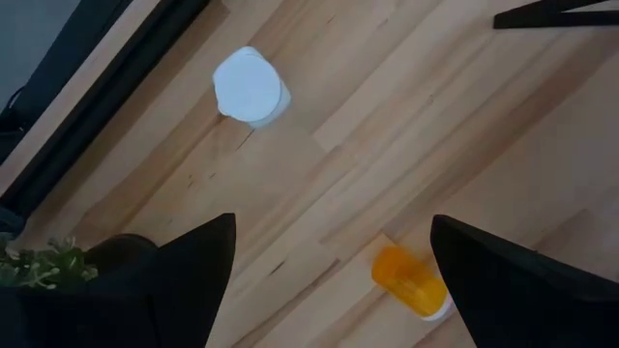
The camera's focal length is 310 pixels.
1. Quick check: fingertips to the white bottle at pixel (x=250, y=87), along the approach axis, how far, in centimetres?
9.4 cm
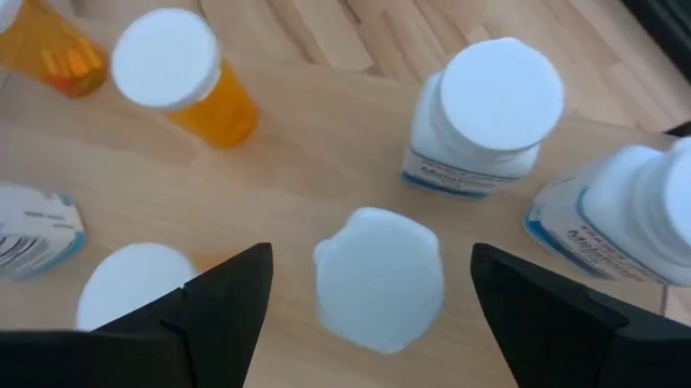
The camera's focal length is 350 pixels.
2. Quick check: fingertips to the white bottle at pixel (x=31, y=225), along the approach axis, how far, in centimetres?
5.9 cm
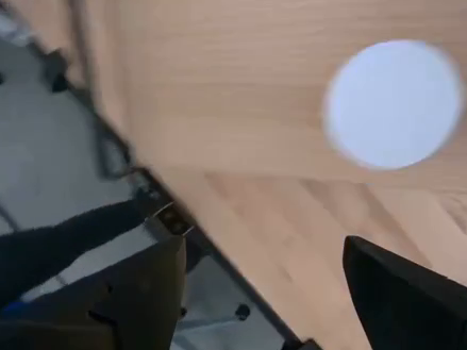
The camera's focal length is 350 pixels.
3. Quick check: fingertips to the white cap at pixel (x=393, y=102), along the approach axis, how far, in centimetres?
2.6 cm
